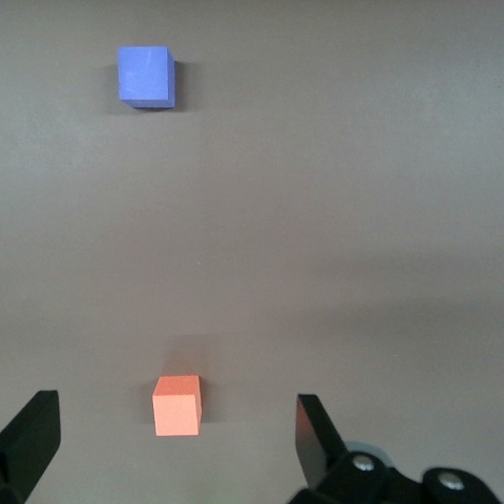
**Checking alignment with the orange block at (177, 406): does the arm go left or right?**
Left

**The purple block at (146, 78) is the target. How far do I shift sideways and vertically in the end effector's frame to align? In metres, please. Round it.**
0.06 metres to the left, 0.23 metres up

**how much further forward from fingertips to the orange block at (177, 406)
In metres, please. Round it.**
Approximately 0.39 metres

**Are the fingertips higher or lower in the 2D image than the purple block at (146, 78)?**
Lower

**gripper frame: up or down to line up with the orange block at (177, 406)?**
Down

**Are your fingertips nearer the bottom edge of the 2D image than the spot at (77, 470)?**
No

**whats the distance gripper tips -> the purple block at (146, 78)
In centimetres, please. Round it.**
Approximately 43 centimetres

